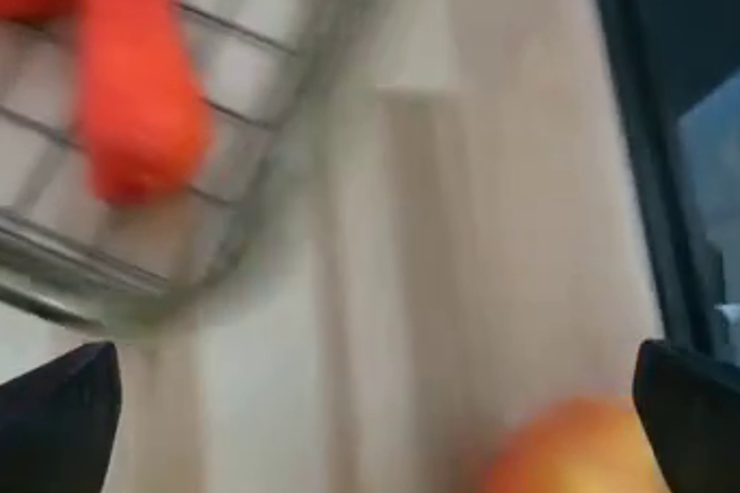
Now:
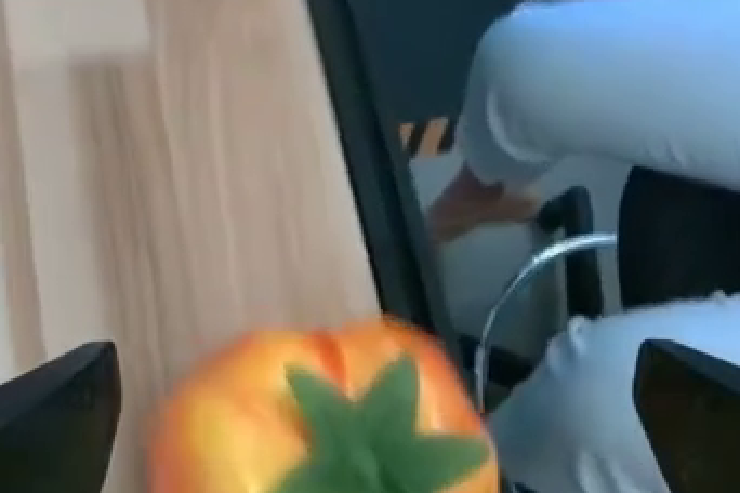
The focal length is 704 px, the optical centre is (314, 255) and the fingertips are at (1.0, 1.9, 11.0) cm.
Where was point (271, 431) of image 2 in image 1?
out of view
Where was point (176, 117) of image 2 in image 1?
[480, 161]
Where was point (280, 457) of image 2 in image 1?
out of view
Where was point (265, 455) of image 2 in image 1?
out of view
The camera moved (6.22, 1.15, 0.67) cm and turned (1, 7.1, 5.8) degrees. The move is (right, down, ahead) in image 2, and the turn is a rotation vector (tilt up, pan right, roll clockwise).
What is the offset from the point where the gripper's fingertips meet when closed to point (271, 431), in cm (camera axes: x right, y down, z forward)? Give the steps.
Match in image 1: out of view, so can't triangulate
Depth by eye ≈ 14.1 cm
Right of the camera = (x - centre x) · depth / focal length = (271 - 314) · 14.1 / 704 = -0.9 cm
Down from the camera = (y - centre y) · depth / focal length = (431 - 255) · 14.1 / 704 = 3.5 cm
From the fingertips = (right, down, depth) - fingertips = (-0.9, 3.5, 14.1) - (1.0, 1.9, 11.0) = (-1.9, 1.6, 3.1) cm
Would the fingertips close on that exact spot? no
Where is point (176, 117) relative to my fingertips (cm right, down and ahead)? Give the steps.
Match in image 1: (480, 161)
Lens distortion: small
Without the rotation = (480, 161) rotated by (-1, -7.1, -5.8) degrees = (381, 164)
Shift in x = 381 - 176 = 205 px
Pixels from centre = 381 - 314 = 67 px
Depth = (focal length · move right - pixels from centre · move ahead) / shift = (704 · 6.22 - 67 · 0.67) / 205 = (4378.88 - 44.89) / 205 = 4333.99 / 205 = 21.1 cm
Right of the camera = (x - centre x) · depth / focal length = (176 - 314) · 21.1 / 704 = -4.1 cm
Down from the camera = (y - centre y) · depth / focal length = (117 - 255) · 21.1 / 704 = -4.1 cm
From the fingertips = (right, down, depth) - fingertips = (-4.1, -4.1, 21.1) - (1.0, 1.9, 11.0) = (-5.1, -6.0, 10.1) cm
Would the fingertips close on that exact spot? no
